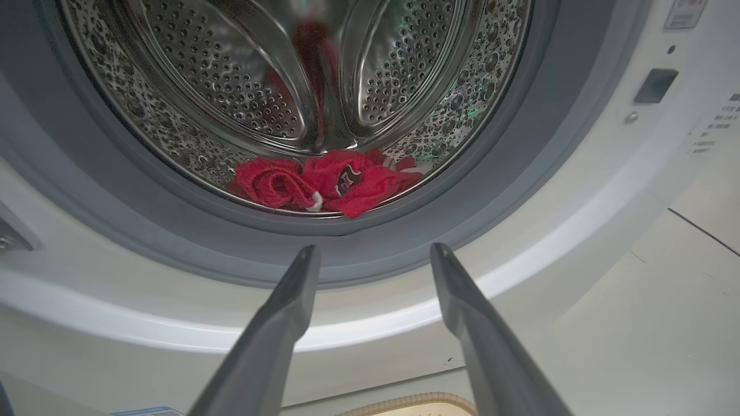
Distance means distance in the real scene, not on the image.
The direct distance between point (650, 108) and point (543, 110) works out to 2.6 in.
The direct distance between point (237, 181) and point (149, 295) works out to 4.0 in.
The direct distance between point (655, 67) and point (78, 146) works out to 11.9 in.
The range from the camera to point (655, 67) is 5.9 in.
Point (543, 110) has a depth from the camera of 6.7 in.
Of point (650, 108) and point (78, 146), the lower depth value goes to point (78, 146).
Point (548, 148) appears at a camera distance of 6.8 in.
